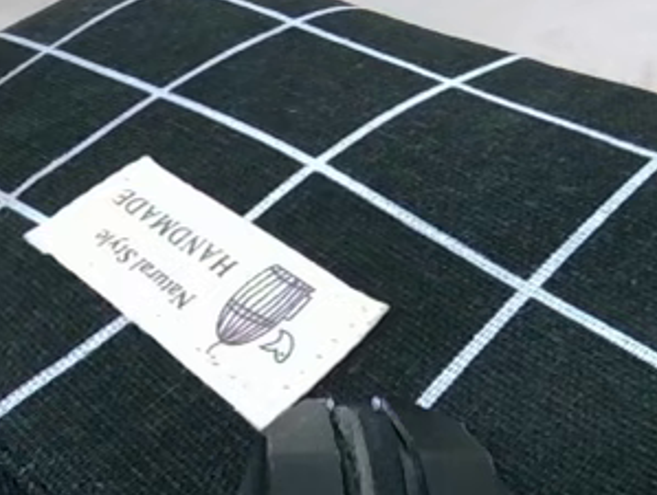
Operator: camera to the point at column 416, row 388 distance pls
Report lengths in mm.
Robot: approx. 110 mm
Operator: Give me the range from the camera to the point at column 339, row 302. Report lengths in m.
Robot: approx. 0.123 m
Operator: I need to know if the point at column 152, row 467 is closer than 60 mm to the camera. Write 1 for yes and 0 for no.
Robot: 0
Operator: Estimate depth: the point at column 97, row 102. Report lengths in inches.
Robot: approx. 6.8 in
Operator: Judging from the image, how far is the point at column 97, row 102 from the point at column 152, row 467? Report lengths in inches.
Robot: approx. 3.6 in
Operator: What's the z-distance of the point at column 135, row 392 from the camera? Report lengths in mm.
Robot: approx. 113 mm
